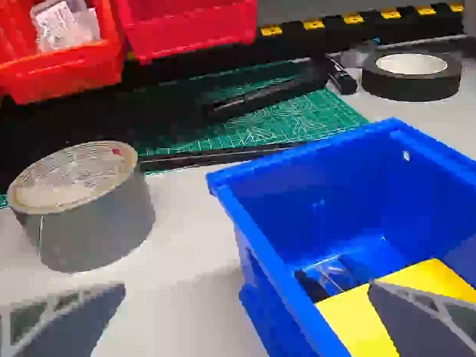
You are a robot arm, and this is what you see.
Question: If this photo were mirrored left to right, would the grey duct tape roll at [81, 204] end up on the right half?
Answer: yes

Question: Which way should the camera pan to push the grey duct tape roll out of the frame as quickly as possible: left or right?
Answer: right

